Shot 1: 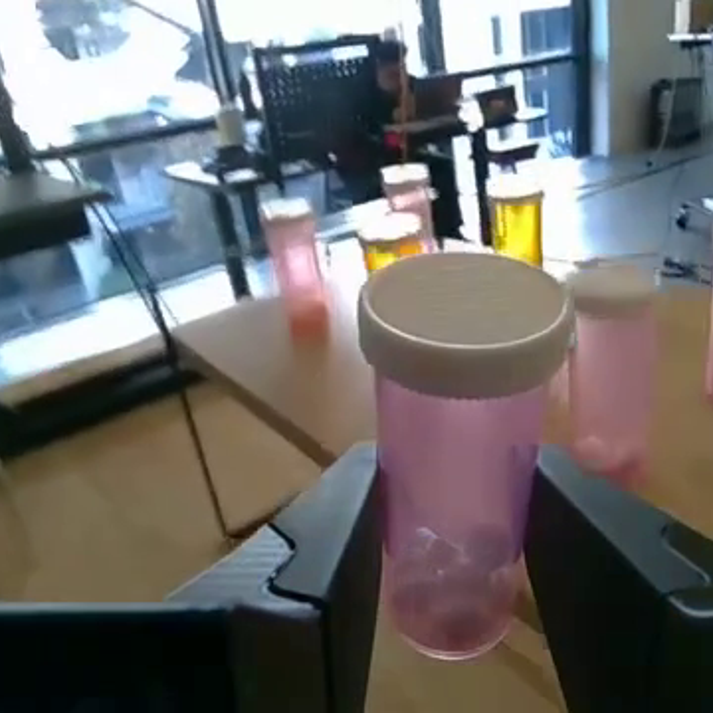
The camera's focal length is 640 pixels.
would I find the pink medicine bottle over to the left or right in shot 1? right
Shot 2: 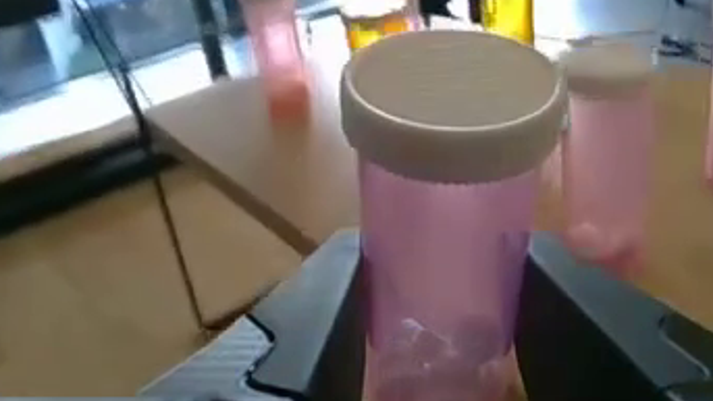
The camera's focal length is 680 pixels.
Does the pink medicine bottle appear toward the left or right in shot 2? right
